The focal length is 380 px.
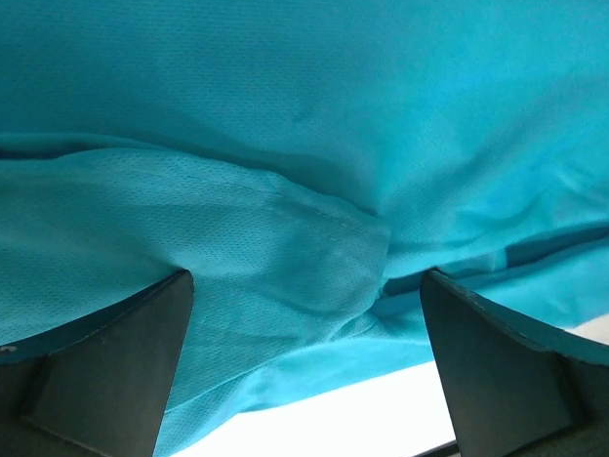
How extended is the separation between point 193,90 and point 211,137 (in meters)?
0.015

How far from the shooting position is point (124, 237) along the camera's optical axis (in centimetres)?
12.8

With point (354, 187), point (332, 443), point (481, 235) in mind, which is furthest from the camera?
point (332, 443)

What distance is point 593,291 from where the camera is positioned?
251mm

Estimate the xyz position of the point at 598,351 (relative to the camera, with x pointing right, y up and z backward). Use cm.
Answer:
(5.7, -2.4, -7.2)

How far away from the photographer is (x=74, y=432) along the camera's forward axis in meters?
0.075

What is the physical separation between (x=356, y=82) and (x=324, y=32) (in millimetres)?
20

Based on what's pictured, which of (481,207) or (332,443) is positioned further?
(332,443)

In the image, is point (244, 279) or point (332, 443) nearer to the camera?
point (244, 279)

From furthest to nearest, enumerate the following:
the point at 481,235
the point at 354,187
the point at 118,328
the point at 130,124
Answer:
1. the point at 481,235
2. the point at 354,187
3. the point at 130,124
4. the point at 118,328

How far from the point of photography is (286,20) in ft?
0.365

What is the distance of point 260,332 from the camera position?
0.539 feet

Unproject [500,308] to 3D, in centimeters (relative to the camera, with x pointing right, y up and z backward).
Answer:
(5.3, -2.2, -10.3)

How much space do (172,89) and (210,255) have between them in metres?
0.059

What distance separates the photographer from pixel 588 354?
2.70 inches

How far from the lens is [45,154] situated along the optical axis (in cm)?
10.9

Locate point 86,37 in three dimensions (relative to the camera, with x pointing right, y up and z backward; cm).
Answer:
(-5.6, 4.9, -9.8)

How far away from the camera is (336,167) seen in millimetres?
146

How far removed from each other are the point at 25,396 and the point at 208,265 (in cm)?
8.4

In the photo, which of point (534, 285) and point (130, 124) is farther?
point (534, 285)

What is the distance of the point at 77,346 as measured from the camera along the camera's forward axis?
78 millimetres

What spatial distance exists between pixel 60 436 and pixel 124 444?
27mm

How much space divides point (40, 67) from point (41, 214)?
4.2cm
